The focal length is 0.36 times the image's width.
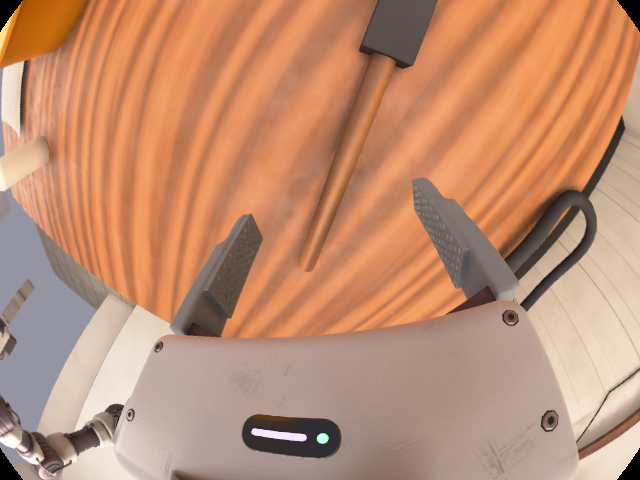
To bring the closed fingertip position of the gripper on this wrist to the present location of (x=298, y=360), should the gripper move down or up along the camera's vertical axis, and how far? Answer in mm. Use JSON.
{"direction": "down", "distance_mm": 44}

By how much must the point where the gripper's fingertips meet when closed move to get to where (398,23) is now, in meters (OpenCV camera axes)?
(0.053, -0.148, -0.031)

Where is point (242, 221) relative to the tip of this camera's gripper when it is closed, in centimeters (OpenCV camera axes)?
(-5.7, 0.7, -0.3)

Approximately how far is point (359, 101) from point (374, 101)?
0.041 feet

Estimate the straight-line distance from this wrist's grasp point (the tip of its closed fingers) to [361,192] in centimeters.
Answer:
10.1

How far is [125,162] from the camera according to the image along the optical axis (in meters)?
0.22

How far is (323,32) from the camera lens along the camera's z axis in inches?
5.67

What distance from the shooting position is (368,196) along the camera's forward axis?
237 millimetres

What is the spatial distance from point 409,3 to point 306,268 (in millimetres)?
289

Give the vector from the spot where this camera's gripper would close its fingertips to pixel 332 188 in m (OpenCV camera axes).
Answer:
(0.004, -0.029, 0.066)

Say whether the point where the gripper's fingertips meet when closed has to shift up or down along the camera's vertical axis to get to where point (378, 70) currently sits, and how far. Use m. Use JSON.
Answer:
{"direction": "up", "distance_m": 0.117}

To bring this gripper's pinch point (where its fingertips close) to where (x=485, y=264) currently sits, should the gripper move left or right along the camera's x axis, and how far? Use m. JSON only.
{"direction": "right", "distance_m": 0.047}

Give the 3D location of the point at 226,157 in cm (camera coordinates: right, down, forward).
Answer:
(-9.8, -8.7, 21.8)

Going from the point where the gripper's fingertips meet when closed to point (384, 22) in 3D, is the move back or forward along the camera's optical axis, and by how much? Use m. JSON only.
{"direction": "back", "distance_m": 0.030}

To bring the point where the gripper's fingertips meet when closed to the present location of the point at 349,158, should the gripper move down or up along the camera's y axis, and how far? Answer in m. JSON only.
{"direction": "up", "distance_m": 0.053}

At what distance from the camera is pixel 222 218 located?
0.861 feet

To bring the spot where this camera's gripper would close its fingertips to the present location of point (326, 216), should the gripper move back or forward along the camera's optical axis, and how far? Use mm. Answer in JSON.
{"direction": "forward", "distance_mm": 83}

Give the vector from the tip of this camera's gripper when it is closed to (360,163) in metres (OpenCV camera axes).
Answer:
(0.032, -0.057, 0.072)

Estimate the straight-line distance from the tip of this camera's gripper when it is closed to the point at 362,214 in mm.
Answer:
112
